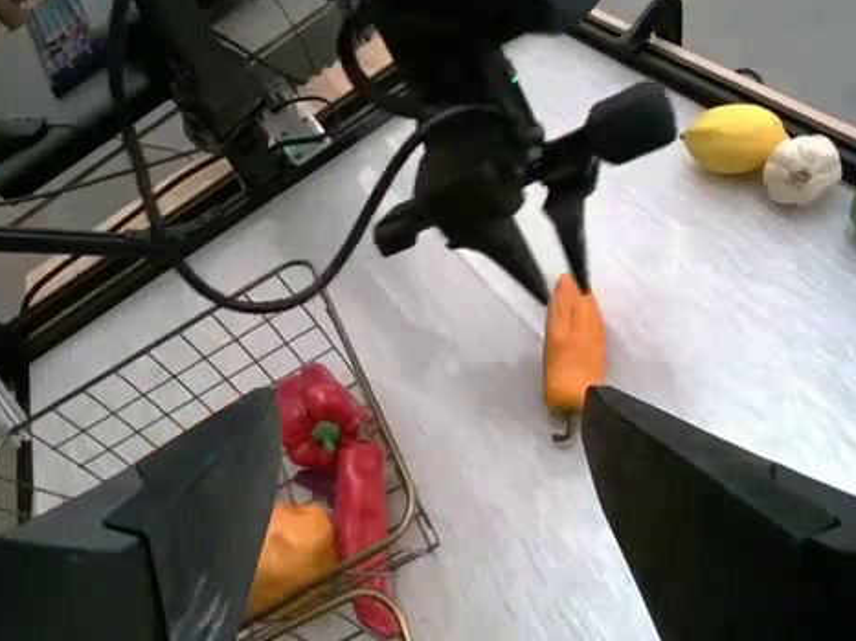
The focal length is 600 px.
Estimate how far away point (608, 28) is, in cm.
63.3
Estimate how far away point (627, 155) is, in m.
0.323
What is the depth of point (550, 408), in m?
0.415
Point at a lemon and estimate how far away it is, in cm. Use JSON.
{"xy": [732, 136], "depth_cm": 45.9}
